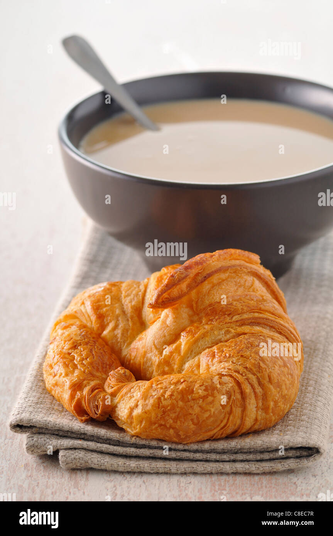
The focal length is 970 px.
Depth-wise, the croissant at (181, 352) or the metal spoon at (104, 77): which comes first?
The croissant

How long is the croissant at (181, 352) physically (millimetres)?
Approx. 120mm

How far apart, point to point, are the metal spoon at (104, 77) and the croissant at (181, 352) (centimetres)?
Approx. 22.0cm

